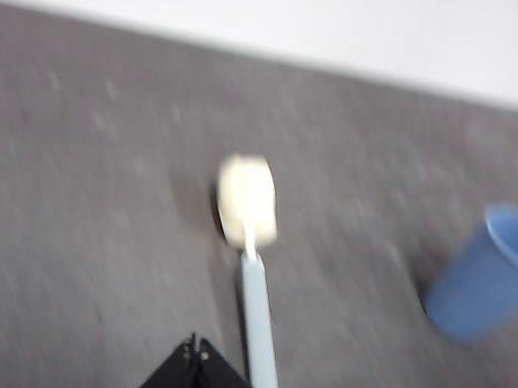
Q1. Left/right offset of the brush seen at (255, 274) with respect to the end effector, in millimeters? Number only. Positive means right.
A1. 49

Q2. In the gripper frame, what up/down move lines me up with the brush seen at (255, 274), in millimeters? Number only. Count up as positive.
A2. -93

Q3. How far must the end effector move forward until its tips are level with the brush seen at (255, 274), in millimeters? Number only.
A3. 273

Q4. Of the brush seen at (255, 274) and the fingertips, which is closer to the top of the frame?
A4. the brush seen at (255, 274)

